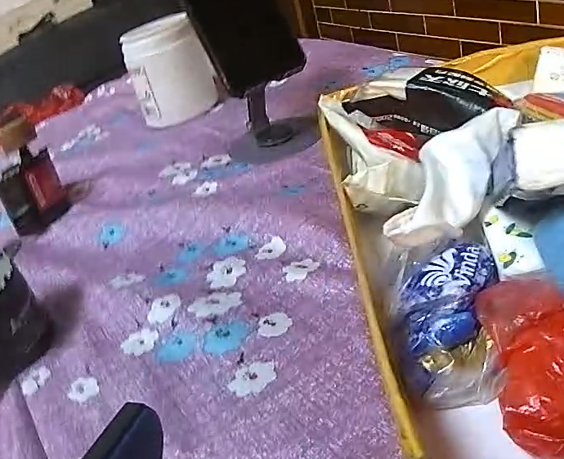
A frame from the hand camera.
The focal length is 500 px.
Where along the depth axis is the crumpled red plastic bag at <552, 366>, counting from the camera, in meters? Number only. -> 0.135
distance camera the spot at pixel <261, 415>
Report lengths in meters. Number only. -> 0.198
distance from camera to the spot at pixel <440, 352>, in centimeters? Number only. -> 17.1
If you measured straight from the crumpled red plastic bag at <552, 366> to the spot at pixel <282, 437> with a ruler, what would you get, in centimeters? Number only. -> 10.6
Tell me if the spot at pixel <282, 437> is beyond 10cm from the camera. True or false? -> True
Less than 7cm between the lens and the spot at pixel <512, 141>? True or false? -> False
